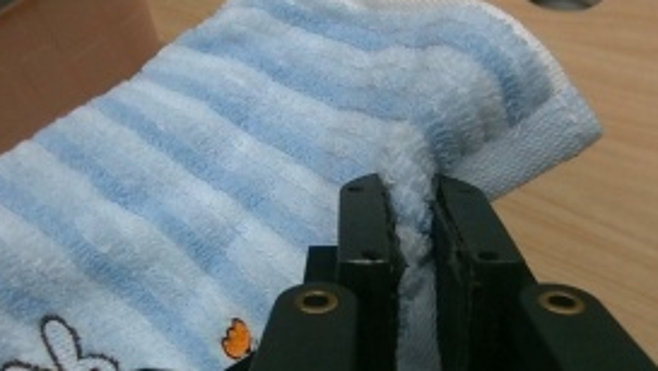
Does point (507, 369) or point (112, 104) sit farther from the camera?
Farther: point (112, 104)

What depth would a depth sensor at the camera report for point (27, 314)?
Somewhere near 10.9 centimeters.

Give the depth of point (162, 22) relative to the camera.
Its depth is about 33.3 centimeters.

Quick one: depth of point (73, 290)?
It's 11.4 centimeters away.

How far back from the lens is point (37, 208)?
Somewhere near 12.3 centimeters.

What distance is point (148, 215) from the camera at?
It's roughly 12.7 centimeters from the lens.

